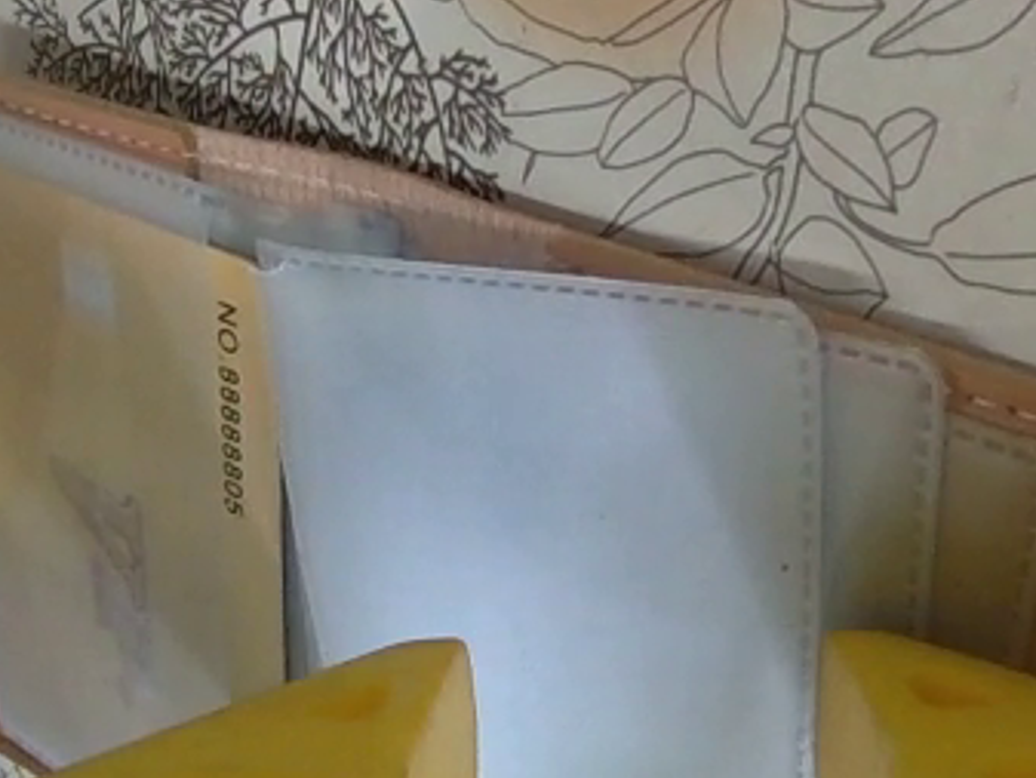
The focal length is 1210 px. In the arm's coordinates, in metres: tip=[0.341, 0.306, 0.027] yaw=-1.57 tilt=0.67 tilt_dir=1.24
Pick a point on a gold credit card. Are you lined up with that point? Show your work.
Gold credit card: pixel (102, 422)
Spot straight below the gripper: (709, 642)
Error right in the image ~ -0.081 m
Error up in the image ~ 0.003 m
Image right, in the arm's axes = (cos(yaw), sin(yaw)) = (cos(-1.57), sin(-1.57)) = (0.001, -1.000)
Image up, in the arm's axes = (-sin(yaw), cos(yaw)) = (1.000, 0.001)
Move = error right * image right + error up * image up = -0.081 * (0.001, -1.000) + 0.003 * (1.000, 0.001) = (0.003, 0.081) m
Goal = tip + move = (0.341, 0.306) + (0.003, 0.081) = (0.344, 0.387) m
Length of the move = sqrt(0.003**2 + 0.081**2) = 0.081 m
Lined up (within 0.02 m)? 0.081 >= 0.02, so no
